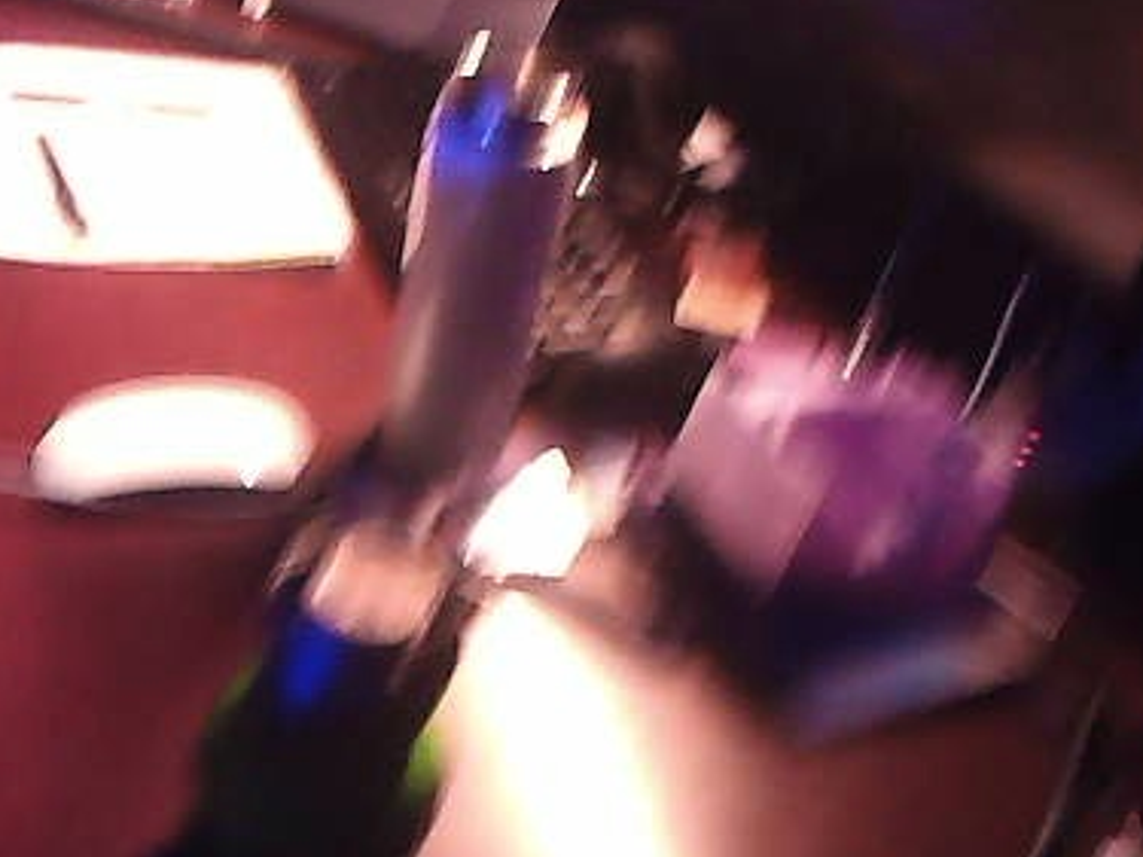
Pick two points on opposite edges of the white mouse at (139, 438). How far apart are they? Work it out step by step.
Actual size ~ 12.8 cm
Opposite edges: (35, 445), (312, 428)
Size in the image = sqrt((312 - 35)**2 + (445 - 428)**2) = 278 px
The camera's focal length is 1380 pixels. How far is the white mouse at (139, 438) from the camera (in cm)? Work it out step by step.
Distance from the camera = focal length * actual size / size in the image = 1380 * 12.8 / 278 = 63.5 cm
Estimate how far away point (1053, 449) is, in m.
0.79
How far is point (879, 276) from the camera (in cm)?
92.6
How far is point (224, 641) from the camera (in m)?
0.55
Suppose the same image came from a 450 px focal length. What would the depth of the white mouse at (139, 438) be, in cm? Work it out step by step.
Distance from the camera = focal length * actual size / size in the image = 450 * 12.8 / 278 = 20.7 cm
